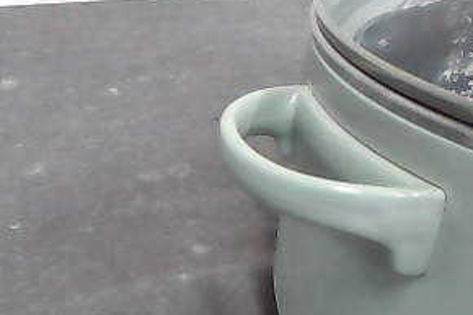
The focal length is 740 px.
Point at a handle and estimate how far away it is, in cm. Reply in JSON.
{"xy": [397, 211], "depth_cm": 17.9}
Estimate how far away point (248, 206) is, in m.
0.400
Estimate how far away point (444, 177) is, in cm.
17.5
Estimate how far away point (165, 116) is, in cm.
49.7
